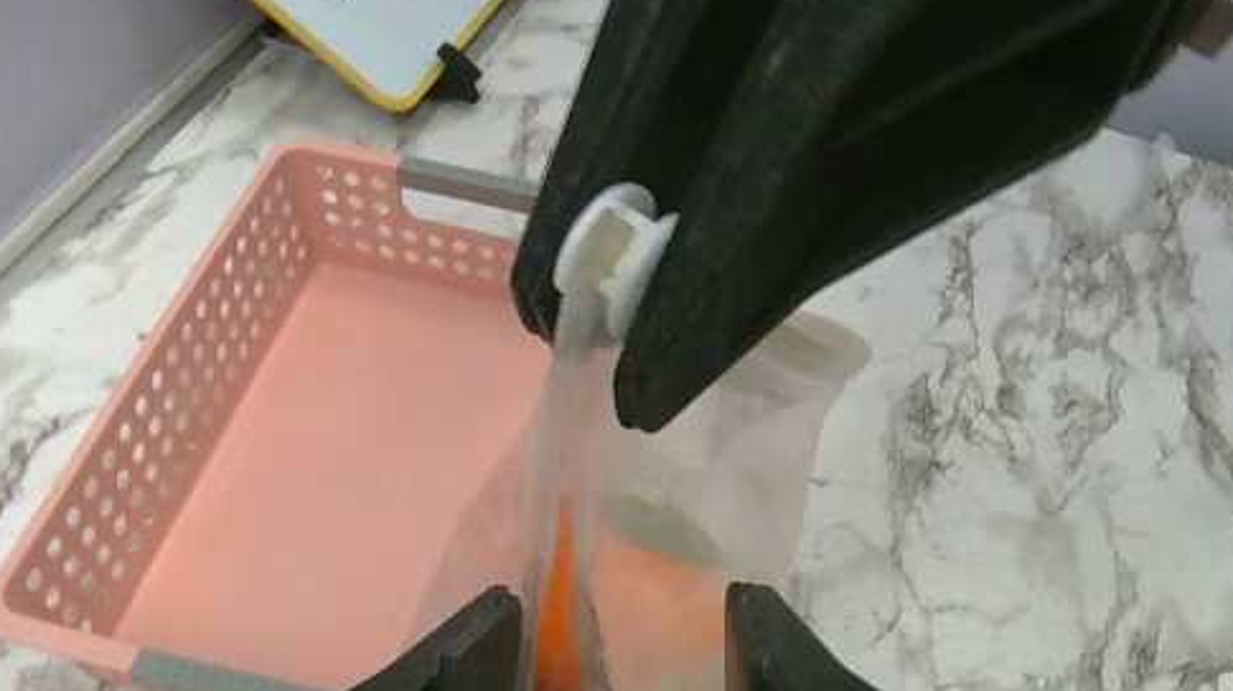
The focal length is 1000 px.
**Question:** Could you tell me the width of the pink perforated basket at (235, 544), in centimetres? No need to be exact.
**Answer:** 16 centimeters

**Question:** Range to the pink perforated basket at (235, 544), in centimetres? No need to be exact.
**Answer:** 48 centimeters

